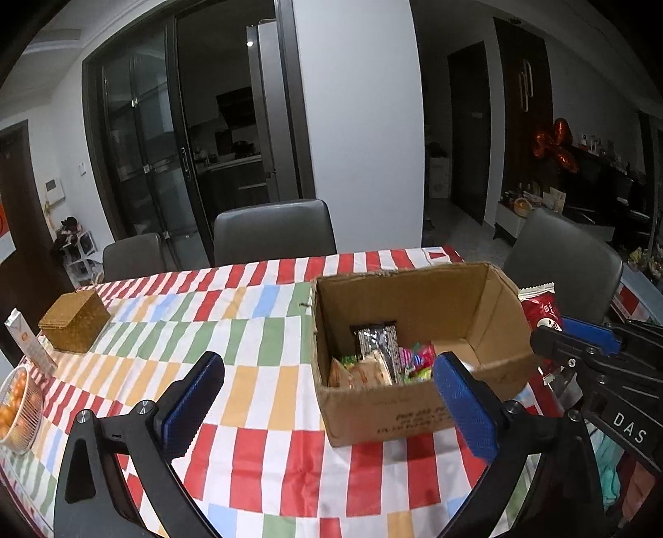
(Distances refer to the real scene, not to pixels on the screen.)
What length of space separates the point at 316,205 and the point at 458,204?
2.982 meters

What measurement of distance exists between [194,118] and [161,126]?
2237mm

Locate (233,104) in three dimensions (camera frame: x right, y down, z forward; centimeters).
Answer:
(-127.9, -238.6, 266.0)

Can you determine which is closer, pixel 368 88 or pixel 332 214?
pixel 368 88

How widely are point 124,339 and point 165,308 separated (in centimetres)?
13.6

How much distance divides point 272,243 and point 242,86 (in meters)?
3.132

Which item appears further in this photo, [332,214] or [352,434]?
[332,214]

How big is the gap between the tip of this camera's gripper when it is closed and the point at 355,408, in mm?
90

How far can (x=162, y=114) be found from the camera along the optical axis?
106.3 cm

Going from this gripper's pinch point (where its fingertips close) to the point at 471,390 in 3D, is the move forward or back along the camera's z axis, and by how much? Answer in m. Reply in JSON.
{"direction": "back", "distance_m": 0.054}

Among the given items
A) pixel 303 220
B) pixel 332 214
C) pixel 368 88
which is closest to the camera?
pixel 303 220

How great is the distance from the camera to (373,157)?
1.181 metres

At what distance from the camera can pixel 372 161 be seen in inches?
46.91

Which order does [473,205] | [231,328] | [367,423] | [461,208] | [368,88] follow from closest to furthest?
[367,423], [231,328], [368,88], [473,205], [461,208]

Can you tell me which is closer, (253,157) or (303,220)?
(303,220)

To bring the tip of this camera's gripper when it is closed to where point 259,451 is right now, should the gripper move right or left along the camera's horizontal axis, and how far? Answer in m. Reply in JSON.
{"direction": "left", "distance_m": 0.086}

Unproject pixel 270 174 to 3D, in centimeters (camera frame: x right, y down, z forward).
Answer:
(-36.4, -67.7, 148.8)

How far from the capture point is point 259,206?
0.740m

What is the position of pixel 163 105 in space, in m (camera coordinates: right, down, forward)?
(-1.007, -1.078, 1.028)

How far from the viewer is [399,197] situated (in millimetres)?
1299

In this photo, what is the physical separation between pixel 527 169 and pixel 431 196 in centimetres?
158.0

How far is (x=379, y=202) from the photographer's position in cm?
132.1

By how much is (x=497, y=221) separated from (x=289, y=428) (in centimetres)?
255.4

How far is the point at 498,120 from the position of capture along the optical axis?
1.625 m

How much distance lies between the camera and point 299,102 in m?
1.013

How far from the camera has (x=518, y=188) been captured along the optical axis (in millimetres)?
1798

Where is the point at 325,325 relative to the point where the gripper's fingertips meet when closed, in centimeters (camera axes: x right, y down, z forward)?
(-0.3, 2.2, 19.7)
